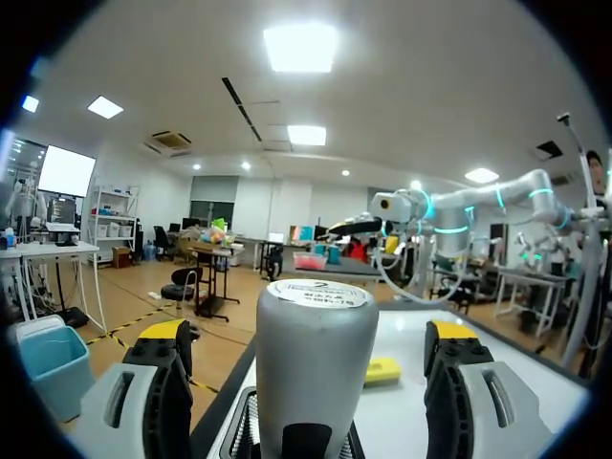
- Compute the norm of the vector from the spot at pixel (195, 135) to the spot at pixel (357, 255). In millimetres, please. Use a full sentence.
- The spot at pixel (357, 255) lies at a distance from the spot at pixel (195, 135) of about 4132 mm.
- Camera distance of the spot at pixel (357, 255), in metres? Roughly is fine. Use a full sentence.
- The range from the camera to the spot at pixel (357, 255) is 4.41 m.
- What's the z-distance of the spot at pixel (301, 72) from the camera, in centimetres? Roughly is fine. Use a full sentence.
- Seen from the camera, the spot at pixel (301, 72) lies at a depth of 157 cm.
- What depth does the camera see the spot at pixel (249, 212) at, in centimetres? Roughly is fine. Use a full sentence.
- The distance between the lens and the spot at pixel (249, 212) is 487 cm.
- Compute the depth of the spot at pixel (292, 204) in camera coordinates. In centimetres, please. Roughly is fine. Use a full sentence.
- The camera is separated from the spot at pixel (292, 204) by 490 cm.
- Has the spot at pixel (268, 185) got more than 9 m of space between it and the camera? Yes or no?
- no
